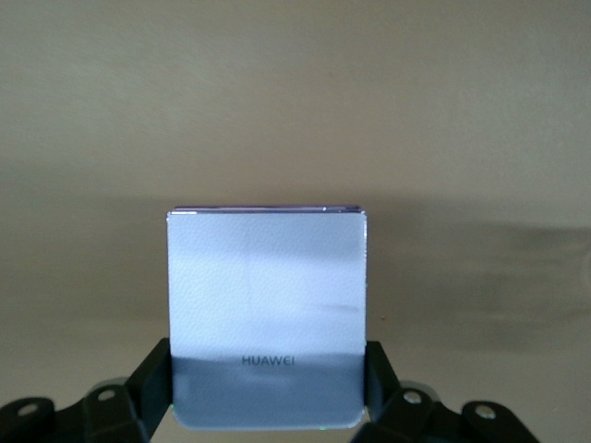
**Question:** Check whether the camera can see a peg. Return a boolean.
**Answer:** false

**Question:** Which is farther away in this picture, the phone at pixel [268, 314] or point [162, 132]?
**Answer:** point [162, 132]

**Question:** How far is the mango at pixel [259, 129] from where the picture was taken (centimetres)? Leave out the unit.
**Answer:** not in frame

